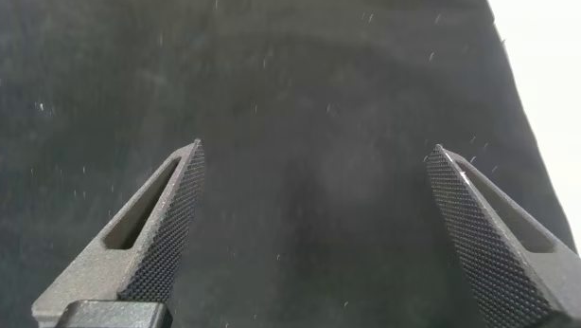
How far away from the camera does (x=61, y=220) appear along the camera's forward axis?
7.94 inches

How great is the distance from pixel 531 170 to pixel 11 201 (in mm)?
412

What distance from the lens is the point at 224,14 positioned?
30.9cm

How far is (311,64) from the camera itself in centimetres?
29.6

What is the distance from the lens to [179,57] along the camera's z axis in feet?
0.907

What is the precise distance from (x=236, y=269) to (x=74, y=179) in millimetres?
130

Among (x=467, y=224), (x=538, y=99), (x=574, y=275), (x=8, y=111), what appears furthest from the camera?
(x=538, y=99)

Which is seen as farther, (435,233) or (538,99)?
(538,99)

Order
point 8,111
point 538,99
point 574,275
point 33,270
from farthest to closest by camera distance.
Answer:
point 538,99, point 8,111, point 33,270, point 574,275

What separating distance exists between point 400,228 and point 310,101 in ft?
0.430

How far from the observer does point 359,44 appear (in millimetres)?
318

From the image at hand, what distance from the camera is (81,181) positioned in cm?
21.5

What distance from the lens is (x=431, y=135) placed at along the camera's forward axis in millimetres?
279

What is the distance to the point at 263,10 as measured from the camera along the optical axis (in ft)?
1.051

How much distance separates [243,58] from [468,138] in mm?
222

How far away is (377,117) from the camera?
0.279 m

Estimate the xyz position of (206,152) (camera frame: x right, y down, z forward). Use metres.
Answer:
(-0.065, -0.009, 0.239)

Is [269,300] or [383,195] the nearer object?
[269,300]

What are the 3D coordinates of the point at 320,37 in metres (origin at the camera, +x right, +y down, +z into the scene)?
(0.030, -0.129, 0.315)

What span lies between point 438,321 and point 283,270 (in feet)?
0.369

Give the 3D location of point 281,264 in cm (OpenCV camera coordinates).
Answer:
(-0.6, 6.8, 20.9)

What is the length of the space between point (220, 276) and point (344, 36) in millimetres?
259

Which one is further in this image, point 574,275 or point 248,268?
point 248,268
